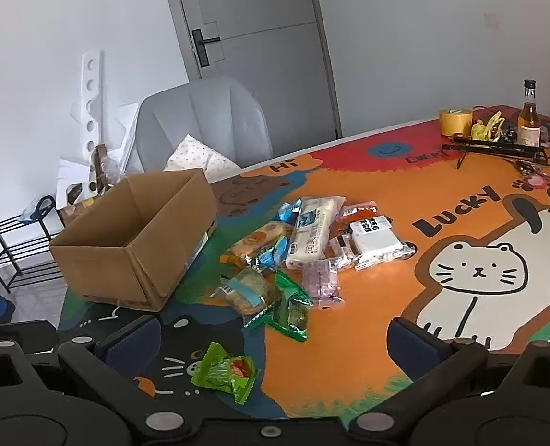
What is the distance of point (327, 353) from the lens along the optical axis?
12.47 inches

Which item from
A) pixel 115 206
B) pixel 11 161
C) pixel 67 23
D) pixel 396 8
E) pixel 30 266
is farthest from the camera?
pixel 30 266

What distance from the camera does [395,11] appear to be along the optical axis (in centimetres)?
129.8

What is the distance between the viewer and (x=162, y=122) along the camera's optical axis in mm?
1229

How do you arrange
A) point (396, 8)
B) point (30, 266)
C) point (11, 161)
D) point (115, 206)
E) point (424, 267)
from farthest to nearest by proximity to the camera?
point (30, 266) > point (11, 161) > point (396, 8) > point (115, 206) > point (424, 267)

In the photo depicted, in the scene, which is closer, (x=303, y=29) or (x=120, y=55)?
(x=120, y=55)

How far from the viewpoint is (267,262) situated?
41.0 cm

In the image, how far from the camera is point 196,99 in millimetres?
1266

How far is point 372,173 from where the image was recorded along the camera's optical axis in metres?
0.626

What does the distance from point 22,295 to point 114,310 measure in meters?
2.042

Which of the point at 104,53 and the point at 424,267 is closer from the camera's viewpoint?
the point at 424,267

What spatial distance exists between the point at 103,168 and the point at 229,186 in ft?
4.617

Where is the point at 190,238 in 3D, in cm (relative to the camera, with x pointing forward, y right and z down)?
(47.0, -11.3, 2.1)

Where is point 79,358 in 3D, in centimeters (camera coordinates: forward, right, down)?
(7.3, -4.7, 3.3)

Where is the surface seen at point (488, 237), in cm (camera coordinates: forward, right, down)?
(40.2, 27.5, 1.7)

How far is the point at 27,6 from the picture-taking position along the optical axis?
142.8 centimetres

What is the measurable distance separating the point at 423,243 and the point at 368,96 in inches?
63.74

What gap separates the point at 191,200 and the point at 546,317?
45.8cm

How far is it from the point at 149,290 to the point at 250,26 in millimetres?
1970

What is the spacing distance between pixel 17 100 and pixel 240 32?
1415mm

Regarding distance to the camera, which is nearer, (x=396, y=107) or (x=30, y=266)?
(x=396, y=107)

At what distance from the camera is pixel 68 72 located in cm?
169.8

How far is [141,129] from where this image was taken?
1.181 meters
